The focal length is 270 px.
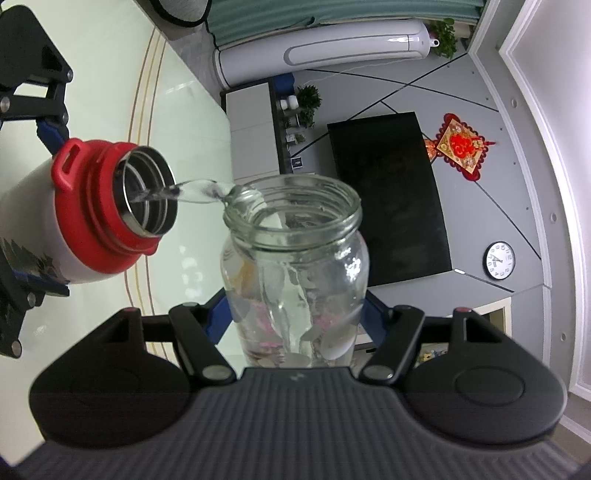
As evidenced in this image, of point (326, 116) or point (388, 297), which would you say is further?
point (326, 116)

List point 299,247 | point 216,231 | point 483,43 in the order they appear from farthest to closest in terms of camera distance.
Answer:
point 483,43 → point 216,231 → point 299,247

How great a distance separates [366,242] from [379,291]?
0.34 meters

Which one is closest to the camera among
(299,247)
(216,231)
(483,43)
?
(299,247)

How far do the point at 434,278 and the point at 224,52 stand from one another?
2.30 meters

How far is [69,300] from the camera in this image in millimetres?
144

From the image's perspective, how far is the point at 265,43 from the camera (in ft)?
5.81

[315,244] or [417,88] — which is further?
[417,88]

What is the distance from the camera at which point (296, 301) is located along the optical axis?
9.7 cm

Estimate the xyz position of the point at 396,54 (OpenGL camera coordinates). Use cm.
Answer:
(79.8, 138.5, -179.5)

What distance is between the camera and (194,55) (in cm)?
151.2

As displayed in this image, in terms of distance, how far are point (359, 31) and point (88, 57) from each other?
2140mm

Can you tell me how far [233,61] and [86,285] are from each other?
2139 mm

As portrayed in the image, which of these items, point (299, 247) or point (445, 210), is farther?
point (445, 210)

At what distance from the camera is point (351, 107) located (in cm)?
198.3

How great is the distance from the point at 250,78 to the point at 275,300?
86.69 inches

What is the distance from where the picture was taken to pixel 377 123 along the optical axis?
5.970ft

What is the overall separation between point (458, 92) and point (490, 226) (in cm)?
115.2

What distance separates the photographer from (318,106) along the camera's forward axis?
6.544ft

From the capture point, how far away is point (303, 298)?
0.317 ft

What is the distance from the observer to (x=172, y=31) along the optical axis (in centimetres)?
64.0

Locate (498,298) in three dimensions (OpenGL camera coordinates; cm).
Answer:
(146.2, -52.1, -155.7)

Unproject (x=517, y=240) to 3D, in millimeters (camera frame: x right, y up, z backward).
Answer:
(1651, -99, -1575)
